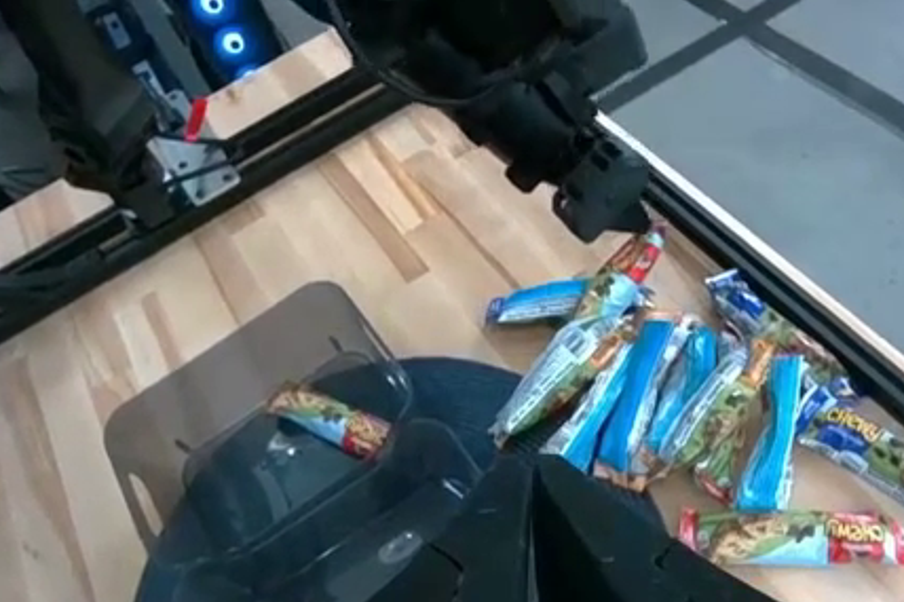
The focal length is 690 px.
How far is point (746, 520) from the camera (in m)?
0.428
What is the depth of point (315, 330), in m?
0.535
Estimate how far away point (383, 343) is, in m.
0.531
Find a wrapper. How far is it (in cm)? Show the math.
Position in the image: (797, 537)
Opposite edges: (796, 565), (797, 512)
Apparent size = √((797 − 796)² + (565 − 512)²) = 53 px
Real size ≈ 3.2 cm
Distance = focal length × real size ÷ apparent size = 690 × 3.2 ÷ 53 = 41.7 cm
